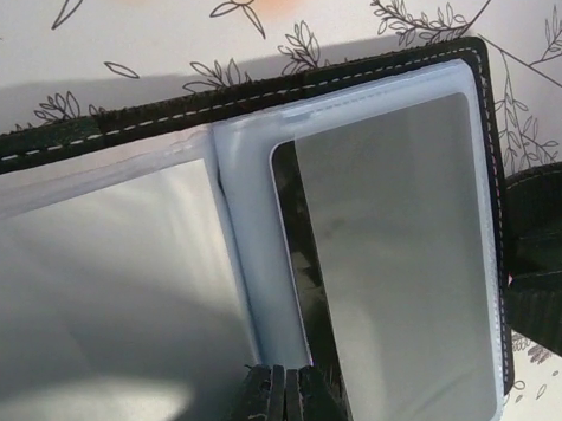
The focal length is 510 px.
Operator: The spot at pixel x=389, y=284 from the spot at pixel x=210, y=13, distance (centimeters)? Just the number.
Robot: 6
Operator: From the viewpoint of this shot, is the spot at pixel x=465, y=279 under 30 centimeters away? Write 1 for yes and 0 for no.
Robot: 1
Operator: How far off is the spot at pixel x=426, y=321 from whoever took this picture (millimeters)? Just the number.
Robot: 111
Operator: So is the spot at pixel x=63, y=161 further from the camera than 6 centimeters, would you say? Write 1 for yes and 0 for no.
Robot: 1
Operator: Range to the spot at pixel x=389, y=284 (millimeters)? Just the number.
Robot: 105
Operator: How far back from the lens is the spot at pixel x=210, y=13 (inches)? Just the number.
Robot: 4
